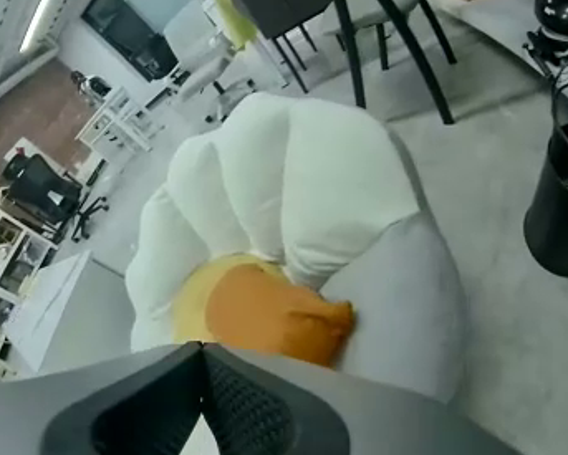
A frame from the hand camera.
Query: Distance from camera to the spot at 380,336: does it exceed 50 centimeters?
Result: No.
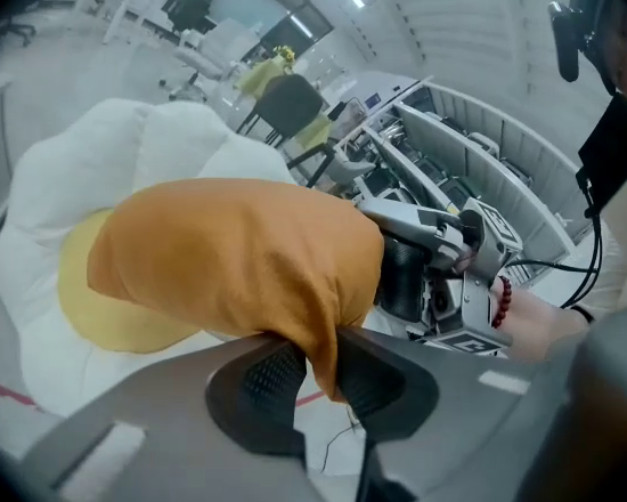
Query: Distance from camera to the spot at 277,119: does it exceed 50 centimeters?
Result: Yes.
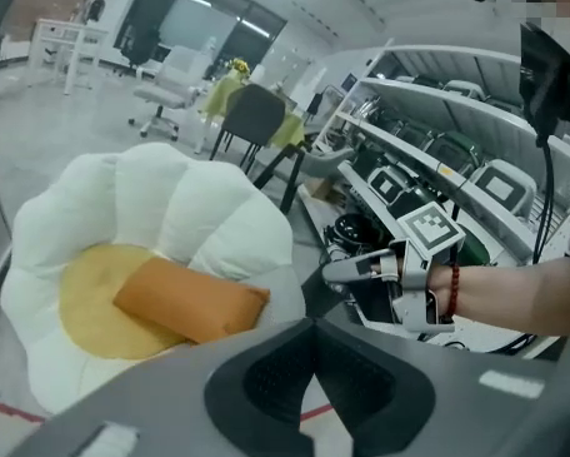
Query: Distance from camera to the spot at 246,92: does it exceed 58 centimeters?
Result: Yes.
